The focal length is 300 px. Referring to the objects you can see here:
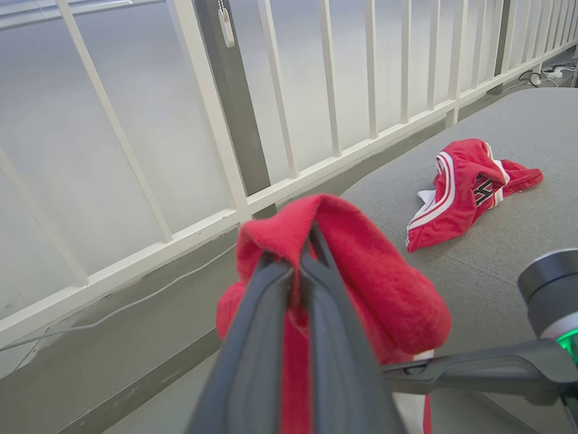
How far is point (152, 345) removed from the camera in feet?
2.312

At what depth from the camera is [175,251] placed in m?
0.732

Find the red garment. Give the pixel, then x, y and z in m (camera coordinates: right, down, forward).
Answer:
(381, 290), at (0.037, 0.029, 0.118)

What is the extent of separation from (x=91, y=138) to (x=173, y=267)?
44.4 cm

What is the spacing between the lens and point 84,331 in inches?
30.43

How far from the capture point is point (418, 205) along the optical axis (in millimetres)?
527

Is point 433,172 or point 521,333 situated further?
point 433,172

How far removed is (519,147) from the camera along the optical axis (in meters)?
0.616

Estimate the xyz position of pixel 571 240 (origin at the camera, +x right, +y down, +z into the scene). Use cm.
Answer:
(39.7, 3.3, 39.8)

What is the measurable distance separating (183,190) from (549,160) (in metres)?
0.948

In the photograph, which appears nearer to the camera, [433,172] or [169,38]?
[433,172]

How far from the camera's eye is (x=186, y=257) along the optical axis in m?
0.973

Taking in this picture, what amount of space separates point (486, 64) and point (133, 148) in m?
1.745

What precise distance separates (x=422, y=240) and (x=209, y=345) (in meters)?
0.560

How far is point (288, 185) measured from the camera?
891 millimetres

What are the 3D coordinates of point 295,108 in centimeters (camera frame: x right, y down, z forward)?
(2.4, -39.6, 105.1)

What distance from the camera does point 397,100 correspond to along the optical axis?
123.6 centimetres

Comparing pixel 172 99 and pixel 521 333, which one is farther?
pixel 172 99
